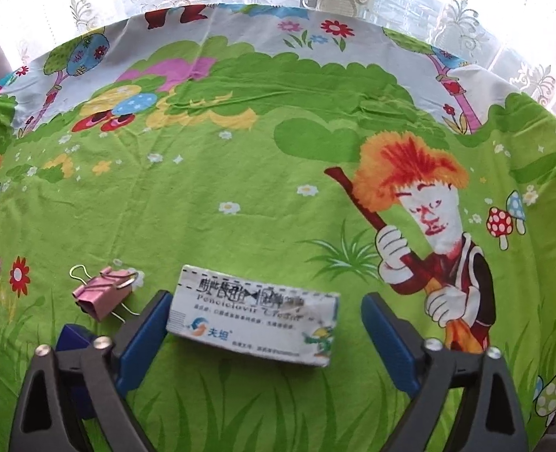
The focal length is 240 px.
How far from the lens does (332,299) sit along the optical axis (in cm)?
10.4

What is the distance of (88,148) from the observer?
17.0cm

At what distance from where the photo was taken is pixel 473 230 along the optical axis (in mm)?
151

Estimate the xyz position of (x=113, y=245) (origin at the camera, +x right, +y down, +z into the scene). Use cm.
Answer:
(-10.5, 1.3, 13.1)

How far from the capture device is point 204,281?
105mm

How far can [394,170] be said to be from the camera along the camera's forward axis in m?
0.170

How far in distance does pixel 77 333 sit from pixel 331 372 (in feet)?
0.438

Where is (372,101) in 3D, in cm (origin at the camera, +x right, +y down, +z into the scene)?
(9.3, -12.1, 20.3)

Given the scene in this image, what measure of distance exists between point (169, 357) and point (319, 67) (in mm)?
283

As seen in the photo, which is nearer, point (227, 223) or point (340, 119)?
point (227, 223)

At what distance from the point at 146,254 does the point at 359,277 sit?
0.126m

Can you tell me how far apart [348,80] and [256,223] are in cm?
18.6

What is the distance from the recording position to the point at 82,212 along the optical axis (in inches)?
5.51

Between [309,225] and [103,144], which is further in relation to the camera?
[103,144]

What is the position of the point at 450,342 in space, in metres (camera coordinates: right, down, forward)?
(0.111, 0.074, 0.113)

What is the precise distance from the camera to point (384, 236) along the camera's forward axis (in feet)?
0.475

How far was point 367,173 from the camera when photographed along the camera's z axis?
0.166 meters

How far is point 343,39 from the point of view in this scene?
0.230m

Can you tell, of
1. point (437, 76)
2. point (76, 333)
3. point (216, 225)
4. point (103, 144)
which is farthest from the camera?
point (437, 76)

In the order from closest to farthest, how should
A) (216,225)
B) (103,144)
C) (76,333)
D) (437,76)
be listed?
(76,333) < (216,225) < (103,144) < (437,76)

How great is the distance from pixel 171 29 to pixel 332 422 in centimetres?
43.8

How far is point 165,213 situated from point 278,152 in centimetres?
8.9

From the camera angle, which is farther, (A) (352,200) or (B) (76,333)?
(A) (352,200)
